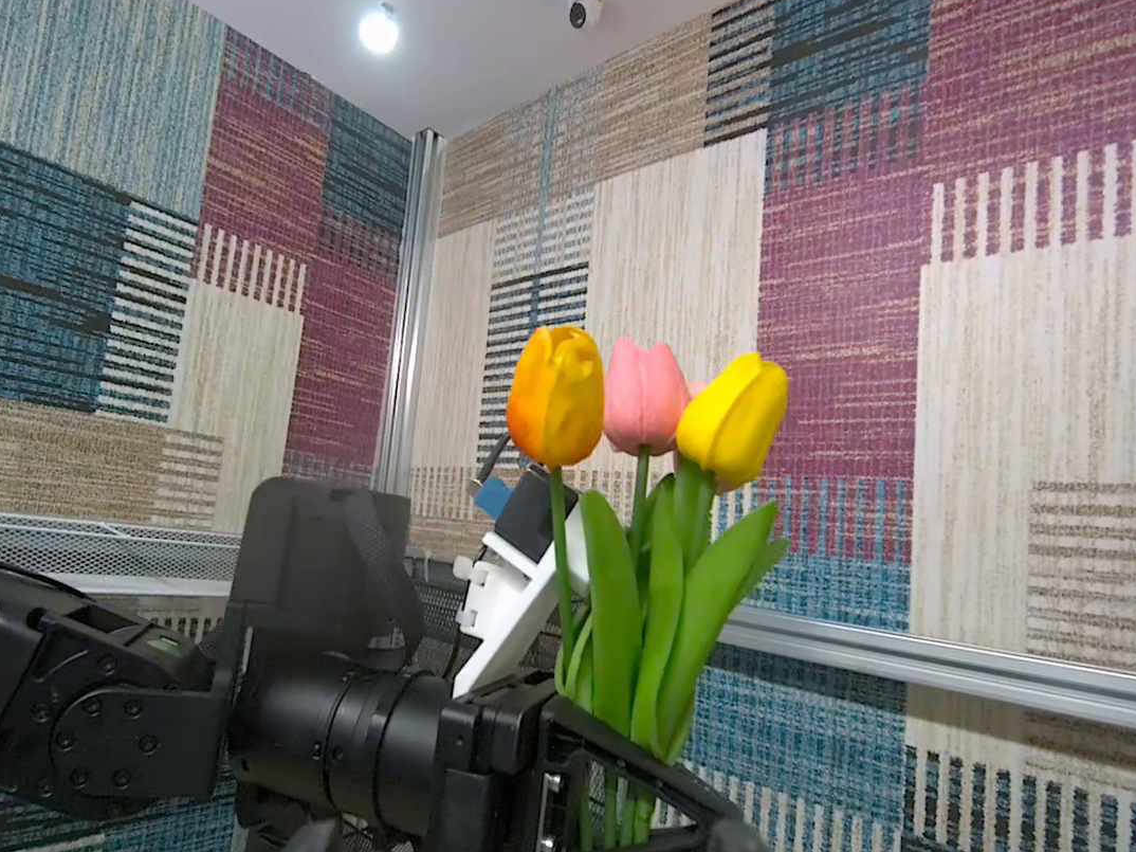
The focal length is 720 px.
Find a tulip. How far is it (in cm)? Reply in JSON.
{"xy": [731, 421], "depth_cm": 25.9}
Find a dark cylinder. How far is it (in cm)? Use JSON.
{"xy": [336, 725], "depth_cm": 27.7}
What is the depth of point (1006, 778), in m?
0.505
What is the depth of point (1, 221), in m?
0.658
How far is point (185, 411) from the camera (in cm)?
78.7
